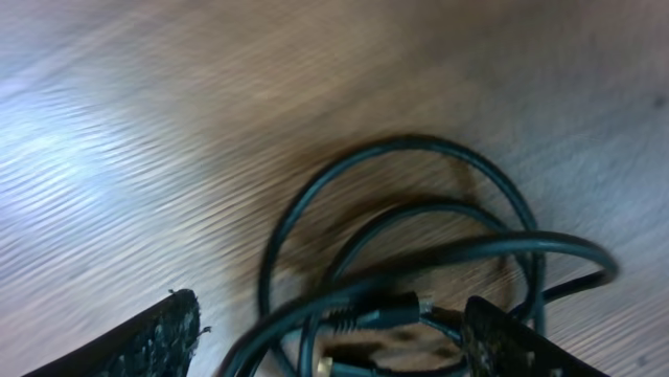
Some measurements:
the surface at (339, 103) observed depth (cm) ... 13.2
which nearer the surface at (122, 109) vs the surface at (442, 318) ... surface at (122, 109)
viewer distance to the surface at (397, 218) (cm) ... 14.9
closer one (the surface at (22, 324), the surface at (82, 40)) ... surface at (82, 40)
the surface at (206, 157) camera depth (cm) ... 12.8
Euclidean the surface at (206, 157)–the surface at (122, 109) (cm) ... 3.2
